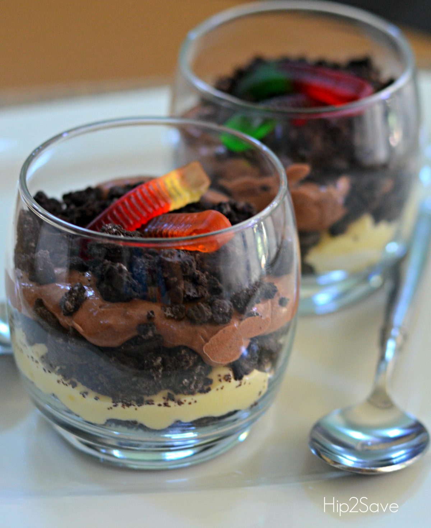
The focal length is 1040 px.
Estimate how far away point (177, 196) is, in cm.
31.0
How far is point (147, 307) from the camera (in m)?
0.268
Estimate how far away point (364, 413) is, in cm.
32.4
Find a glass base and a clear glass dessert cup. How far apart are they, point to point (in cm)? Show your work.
Glass base: pixel (146, 439), depth ≈ 28.9 cm
Clear glass dessert cup: pixel (148, 300), depth ≈ 26.8 cm
Offset across the image ≈ 3.9 cm
Depth offset = 28.9 - 26.8 = 2.1 cm
Straight-line distance = √(offset across the image² + depth offset²) = √(3.9² + 2.1²) = 4.4 cm
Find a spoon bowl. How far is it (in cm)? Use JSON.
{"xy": [369, 438], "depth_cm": 31.3}
